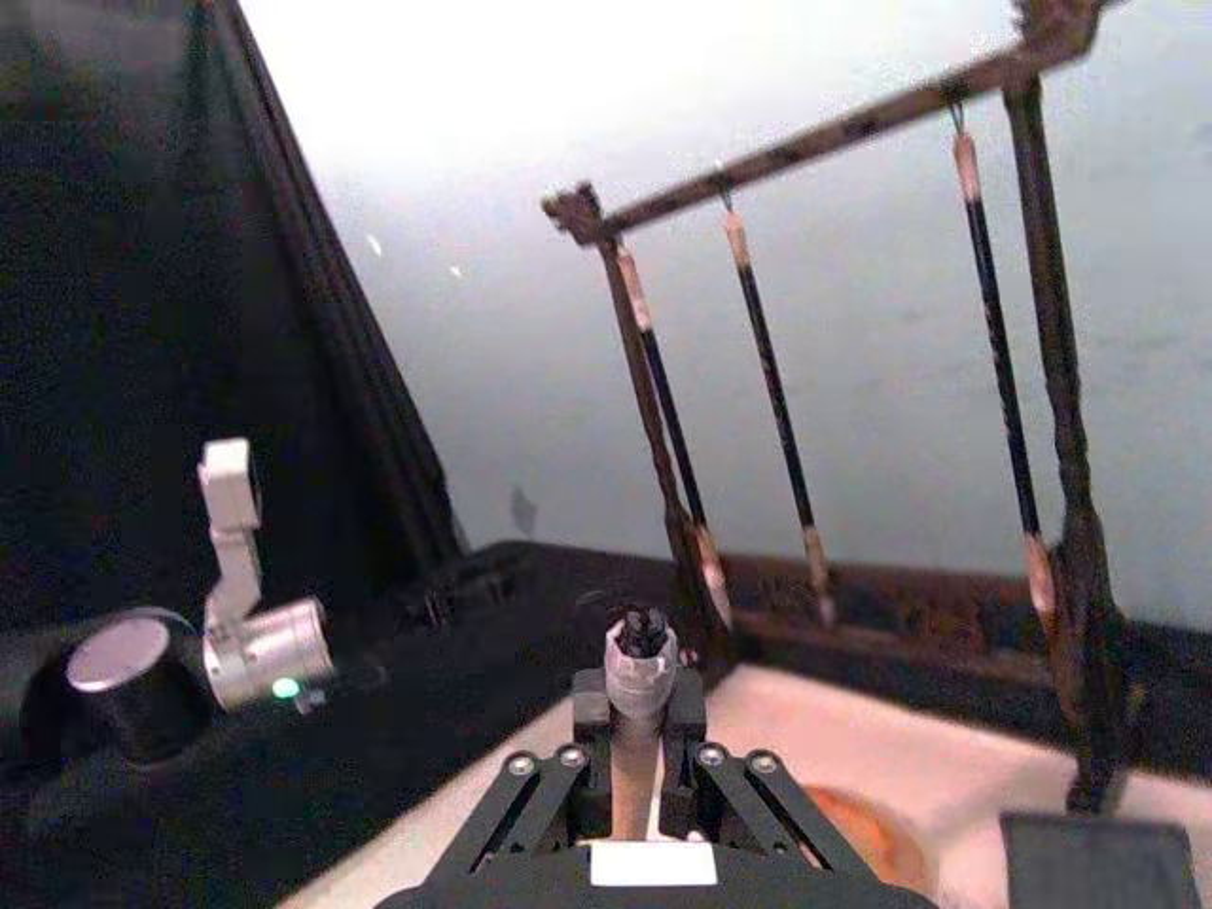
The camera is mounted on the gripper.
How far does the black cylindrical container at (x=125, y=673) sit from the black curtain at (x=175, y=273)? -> about 0.692 m
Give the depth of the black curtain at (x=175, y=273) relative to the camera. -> about 0.969 m
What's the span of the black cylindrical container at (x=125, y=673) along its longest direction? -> about 0.093 m
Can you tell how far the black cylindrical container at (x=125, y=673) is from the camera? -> about 0.450 m
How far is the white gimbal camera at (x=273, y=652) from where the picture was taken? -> about 0.488 m
